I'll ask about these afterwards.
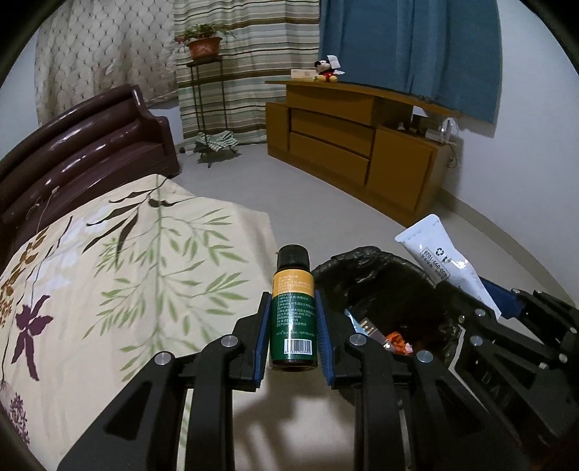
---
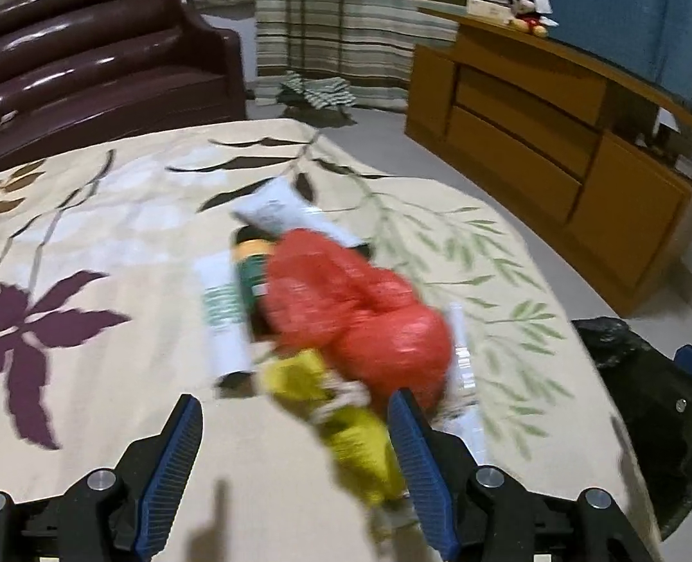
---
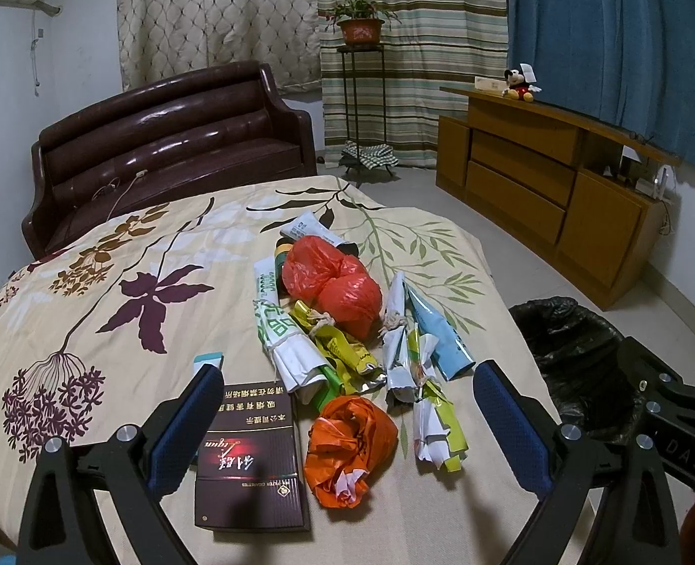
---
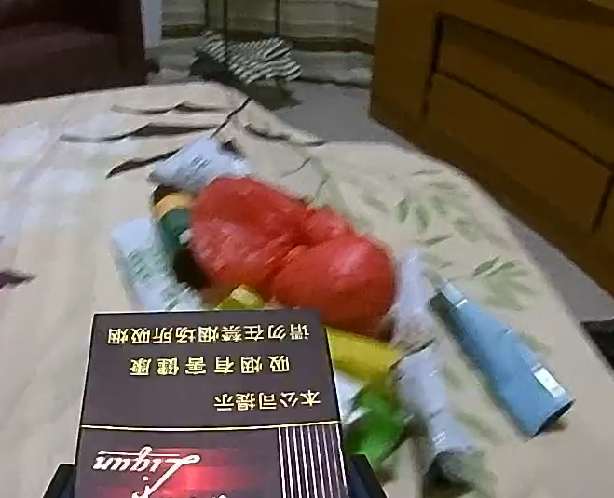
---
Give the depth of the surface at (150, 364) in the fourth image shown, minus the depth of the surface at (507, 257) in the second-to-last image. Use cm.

-117.0 centimetres

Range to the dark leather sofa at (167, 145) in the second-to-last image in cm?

164.7 centimetres

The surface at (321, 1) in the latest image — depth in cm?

214.0 centimetres

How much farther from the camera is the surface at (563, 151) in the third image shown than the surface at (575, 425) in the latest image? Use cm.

71.9 centimetres

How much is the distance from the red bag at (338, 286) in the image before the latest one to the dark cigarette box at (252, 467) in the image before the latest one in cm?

13.0 centimetres

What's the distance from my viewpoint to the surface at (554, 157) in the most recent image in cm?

138.1 centimetres

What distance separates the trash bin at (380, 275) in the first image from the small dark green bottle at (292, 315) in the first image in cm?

28.6 centimetres

